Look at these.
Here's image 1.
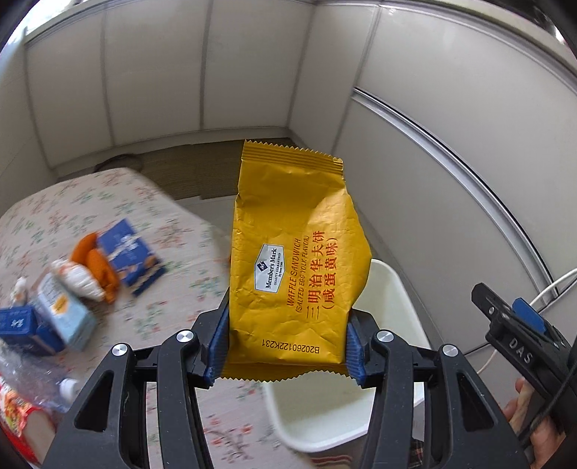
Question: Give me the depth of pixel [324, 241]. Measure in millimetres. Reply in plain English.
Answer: 109 millimeters, roughly.

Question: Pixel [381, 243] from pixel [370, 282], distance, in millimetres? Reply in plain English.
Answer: About 313 millimeters apart.

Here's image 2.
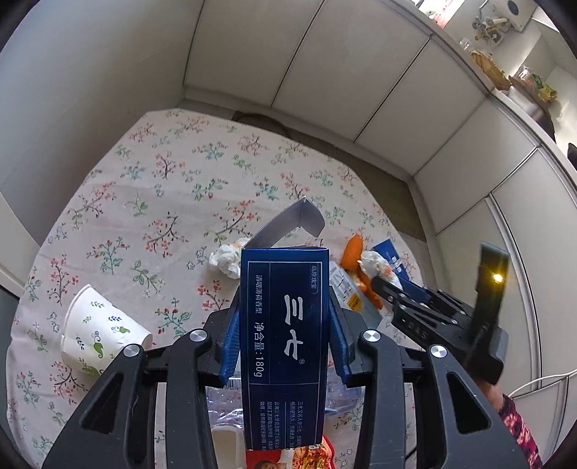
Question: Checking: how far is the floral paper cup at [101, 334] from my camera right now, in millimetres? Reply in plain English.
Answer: 125 millimeters from the camera.

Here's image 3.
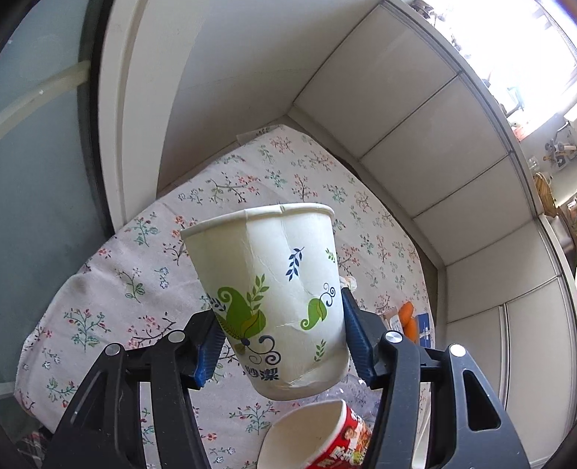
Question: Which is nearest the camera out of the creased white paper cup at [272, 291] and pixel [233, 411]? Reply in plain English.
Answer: The creased white paper cup at [272, 291] is in front.

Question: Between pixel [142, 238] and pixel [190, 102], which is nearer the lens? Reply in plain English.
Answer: pixel [142, 238]

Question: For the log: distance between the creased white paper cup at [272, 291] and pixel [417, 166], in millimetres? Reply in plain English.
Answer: They're about 1011 millimeters apart.

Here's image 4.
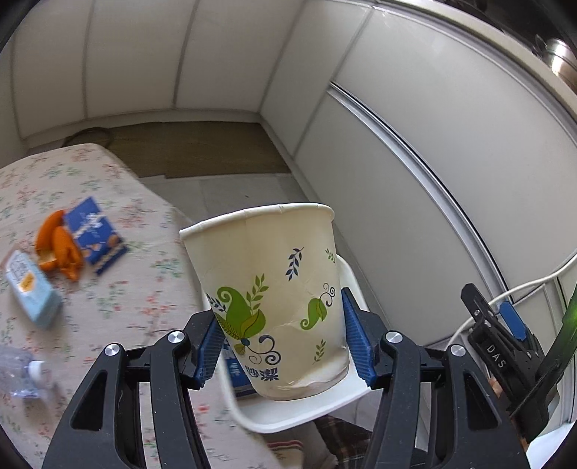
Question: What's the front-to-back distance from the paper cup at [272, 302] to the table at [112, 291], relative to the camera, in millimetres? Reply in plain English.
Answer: 128 millimeters.

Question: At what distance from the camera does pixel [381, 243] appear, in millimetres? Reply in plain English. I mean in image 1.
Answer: 615 millimeters, roughly.

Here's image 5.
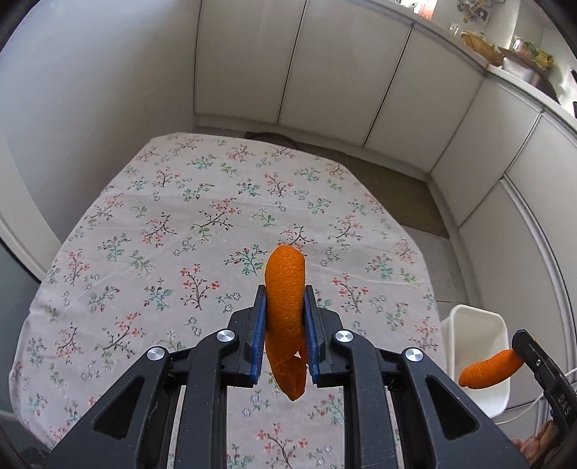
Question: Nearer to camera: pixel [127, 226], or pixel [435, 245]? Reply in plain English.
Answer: Looks like pixel [127, 226].

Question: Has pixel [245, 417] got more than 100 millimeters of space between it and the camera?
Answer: yes

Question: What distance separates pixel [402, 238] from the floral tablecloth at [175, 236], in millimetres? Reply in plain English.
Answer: Around 382 millimeters.

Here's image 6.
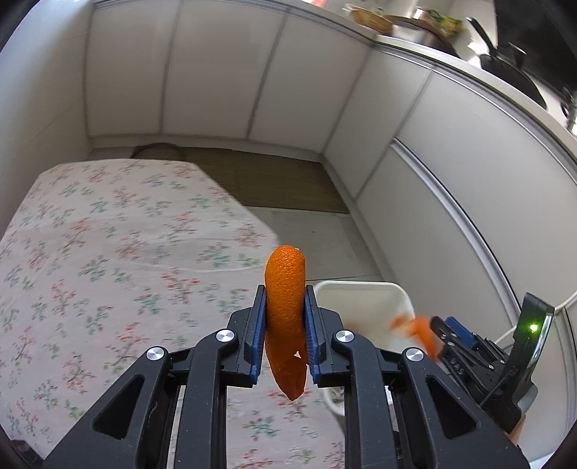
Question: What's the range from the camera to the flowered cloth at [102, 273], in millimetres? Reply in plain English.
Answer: Somewhere near 251 millimeters.

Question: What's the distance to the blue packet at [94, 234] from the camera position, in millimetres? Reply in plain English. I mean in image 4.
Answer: Estimated at 209 millimeters.

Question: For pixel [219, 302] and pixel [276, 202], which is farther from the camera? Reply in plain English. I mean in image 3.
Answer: Pixel [276, 202] is the more distant one.

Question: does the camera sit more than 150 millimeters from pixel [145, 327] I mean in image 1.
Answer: yes

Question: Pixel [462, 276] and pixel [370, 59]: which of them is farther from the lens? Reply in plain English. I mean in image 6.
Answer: Pixel [370, 59], it's more distant.

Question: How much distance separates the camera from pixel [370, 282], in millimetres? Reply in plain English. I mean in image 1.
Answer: 338 millimeters, roughly.

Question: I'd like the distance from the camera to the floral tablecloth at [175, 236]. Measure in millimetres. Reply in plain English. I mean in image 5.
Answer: 295 millimeters from the camera.

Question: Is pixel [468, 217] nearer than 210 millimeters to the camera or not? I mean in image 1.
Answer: no

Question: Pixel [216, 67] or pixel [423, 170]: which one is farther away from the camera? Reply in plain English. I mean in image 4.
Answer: I'd go with pixel [216, 67].

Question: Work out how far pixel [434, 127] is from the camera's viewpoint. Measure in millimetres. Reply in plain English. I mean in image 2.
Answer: It's about 810 millimeters away.

